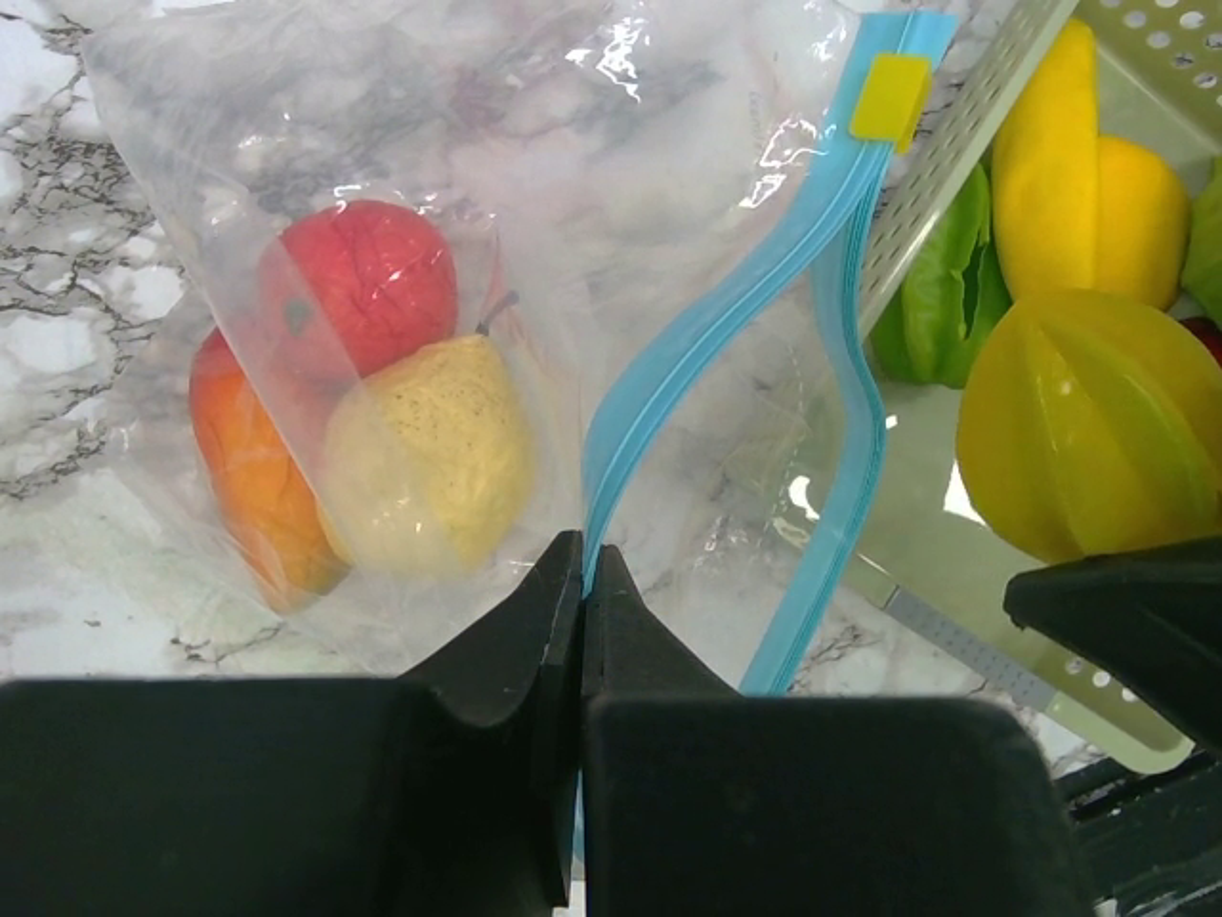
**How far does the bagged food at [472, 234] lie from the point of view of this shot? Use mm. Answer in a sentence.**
The estimated depth of the bagged food at [472, 234] from the camera is 318 millimetres.

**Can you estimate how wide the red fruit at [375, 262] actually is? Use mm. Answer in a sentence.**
From the image, the width of the red fruit at [375, 262] is estimated at 68 millimetres.

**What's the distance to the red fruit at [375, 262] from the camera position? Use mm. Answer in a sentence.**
The red fruit at [375, 262] is at a depth of 251 millimetres.

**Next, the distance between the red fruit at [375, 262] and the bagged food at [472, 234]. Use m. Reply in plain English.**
Straight-line distance, the red fruit at [375, 262] to the bagged food at [472, 234]: 0.076 metres.

